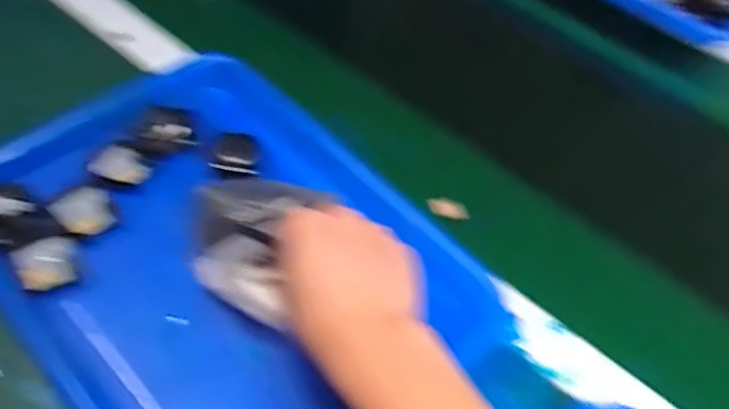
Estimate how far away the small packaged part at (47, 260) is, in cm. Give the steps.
Edge pixels: (13, 270), (77, 249)
Actual size ~ 4.5 cm
Size in pixels = sqrt((77 - 13)**2 + (270 - 249)**2) = 67 px
Focal length ~ 660 px
Depth = focal length * actual size / size in pixels = 660 * 4.5 / 67 = 44.3 cm
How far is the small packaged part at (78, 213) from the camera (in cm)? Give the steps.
Edge pixels: (47, 208), (115, 209)
Actual size ~ 4.9 cm
Size in pixels = sqrt((115 - 47)**2 + (209 - 208)**2) = 68 px
Depth = focal length * actual size / size in pixels = 660 * 4.9 / 68 = 47.6 cm
